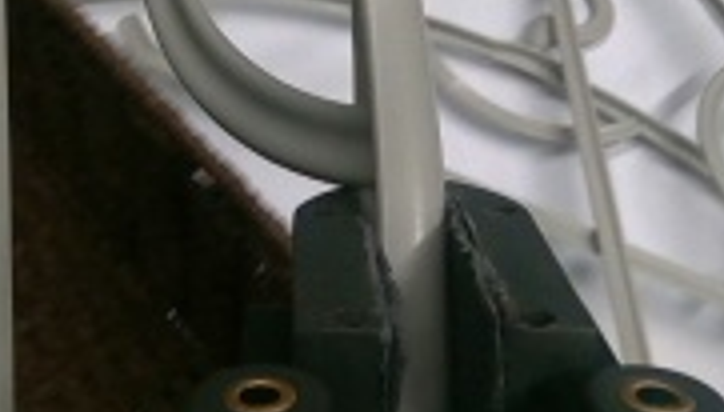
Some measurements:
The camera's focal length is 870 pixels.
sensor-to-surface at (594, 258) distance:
14.7 inches
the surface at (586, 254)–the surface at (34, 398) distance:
9.0 inches
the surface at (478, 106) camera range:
15.8 inches
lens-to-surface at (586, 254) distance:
14.8 inches
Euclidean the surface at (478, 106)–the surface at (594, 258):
3.4 inches
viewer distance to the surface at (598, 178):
14.5 inches
